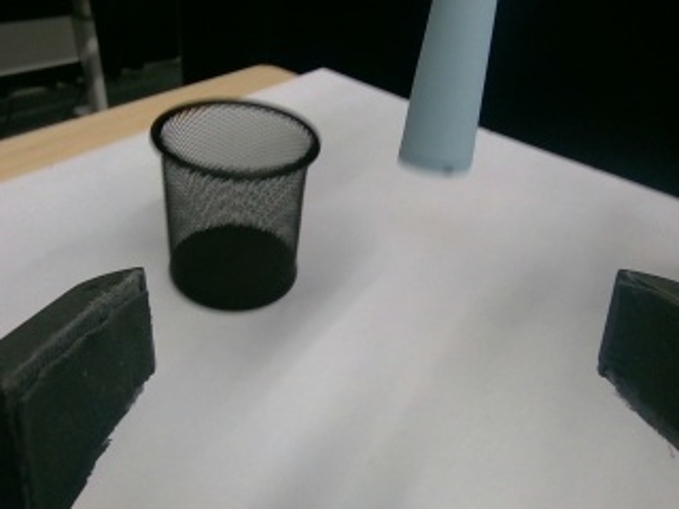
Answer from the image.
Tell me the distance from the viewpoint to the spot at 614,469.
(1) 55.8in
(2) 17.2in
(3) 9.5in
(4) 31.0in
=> 3
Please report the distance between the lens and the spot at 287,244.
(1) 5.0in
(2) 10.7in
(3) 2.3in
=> 2
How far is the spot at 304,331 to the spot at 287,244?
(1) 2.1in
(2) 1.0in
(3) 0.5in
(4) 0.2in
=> 1
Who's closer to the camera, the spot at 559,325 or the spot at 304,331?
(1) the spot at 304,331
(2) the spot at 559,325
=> 1
